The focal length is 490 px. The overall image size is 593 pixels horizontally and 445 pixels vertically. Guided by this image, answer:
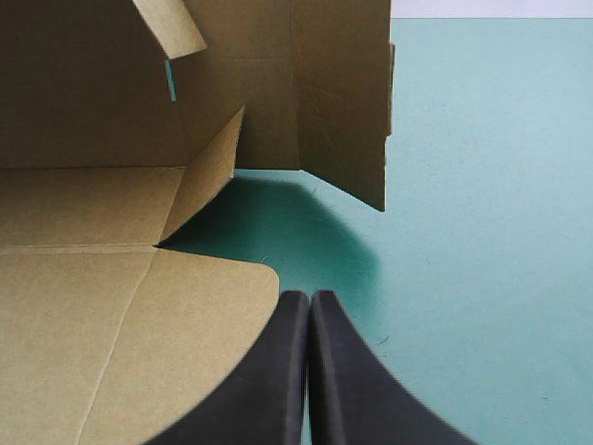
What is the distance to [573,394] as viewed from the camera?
0.27m

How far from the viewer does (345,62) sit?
1.012ft

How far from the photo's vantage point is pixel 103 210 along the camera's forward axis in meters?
0.39

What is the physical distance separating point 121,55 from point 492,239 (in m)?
0.30

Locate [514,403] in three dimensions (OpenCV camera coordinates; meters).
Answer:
(0.116, 0.096, 0.267)

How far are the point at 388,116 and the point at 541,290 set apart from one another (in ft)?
0.49

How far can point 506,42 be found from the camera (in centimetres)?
60.8

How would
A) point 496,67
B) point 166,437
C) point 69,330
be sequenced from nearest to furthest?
point 166,437
point 69,330
point 496,67

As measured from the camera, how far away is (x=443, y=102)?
19.93 inches

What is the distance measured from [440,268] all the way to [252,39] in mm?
208

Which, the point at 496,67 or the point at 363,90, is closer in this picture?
the point at 363,90

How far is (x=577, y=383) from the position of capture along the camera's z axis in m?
0.27

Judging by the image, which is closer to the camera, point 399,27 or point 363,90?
point 363,90

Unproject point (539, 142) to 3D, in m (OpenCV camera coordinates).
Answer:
(0.221, -0.073, 0.445)

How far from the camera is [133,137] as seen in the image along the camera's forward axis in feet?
1.32

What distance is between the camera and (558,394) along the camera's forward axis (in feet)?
0.89

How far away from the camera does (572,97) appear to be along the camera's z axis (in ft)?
1.64

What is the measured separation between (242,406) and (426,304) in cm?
26.1

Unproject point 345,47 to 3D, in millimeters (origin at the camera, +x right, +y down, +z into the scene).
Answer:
(30, -109, 302)

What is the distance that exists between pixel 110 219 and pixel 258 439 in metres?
0.34

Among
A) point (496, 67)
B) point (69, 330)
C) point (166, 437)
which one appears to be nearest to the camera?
point (166, 437)

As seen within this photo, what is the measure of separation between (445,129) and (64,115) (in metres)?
0.34

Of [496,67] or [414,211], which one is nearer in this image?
[414,211]
